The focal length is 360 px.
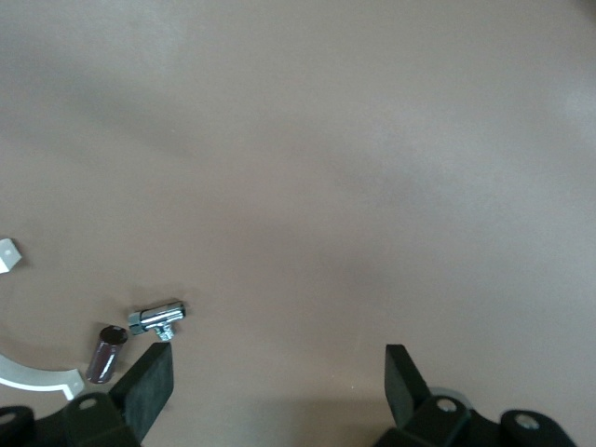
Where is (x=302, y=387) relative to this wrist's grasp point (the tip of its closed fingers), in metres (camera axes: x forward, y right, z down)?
(0.311, 0.012, 0.150)

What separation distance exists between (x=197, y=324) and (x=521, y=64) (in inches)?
17.28

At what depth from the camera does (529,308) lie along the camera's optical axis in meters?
0.466

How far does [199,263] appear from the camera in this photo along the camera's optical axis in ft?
1.289

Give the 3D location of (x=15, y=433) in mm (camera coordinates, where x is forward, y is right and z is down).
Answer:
(92, -73, 53)

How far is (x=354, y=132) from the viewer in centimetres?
35.8

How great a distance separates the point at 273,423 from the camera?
49.5 cm

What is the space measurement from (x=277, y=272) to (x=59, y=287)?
0.773ft

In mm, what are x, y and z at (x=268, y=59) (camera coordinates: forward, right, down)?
(325, -29, -152)

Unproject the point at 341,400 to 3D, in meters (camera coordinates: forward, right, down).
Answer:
(0.492, 0.055, 0.238)

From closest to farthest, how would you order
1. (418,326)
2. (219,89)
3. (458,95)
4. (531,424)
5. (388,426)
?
(531,424), (219,89), (458,95), (418,326), (388,426)

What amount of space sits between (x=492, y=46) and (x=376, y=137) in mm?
136

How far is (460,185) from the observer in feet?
1.282

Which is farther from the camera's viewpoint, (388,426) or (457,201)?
(388,426)

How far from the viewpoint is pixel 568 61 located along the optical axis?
1.159 feet

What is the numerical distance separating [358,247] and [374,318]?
10.3 cm

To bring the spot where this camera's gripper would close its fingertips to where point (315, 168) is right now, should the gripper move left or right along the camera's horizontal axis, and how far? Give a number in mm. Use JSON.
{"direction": "right", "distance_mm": 25}

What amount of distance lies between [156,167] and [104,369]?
0.236 meters

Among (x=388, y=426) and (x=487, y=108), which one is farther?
(x=388, y=426)

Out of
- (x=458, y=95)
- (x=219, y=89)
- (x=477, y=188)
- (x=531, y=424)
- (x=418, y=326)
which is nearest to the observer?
(x=531, y=424)

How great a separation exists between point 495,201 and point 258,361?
0.340m

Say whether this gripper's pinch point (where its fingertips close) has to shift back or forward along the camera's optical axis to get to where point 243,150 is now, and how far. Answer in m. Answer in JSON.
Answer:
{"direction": "forward", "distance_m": 0.189}

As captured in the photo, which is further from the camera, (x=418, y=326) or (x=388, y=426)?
(x=388, y=426)

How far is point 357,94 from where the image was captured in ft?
1.130

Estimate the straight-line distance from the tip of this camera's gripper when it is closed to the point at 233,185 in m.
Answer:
0.234

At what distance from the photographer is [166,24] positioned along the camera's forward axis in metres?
0.307

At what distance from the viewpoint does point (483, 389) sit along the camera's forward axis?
513 millimetres
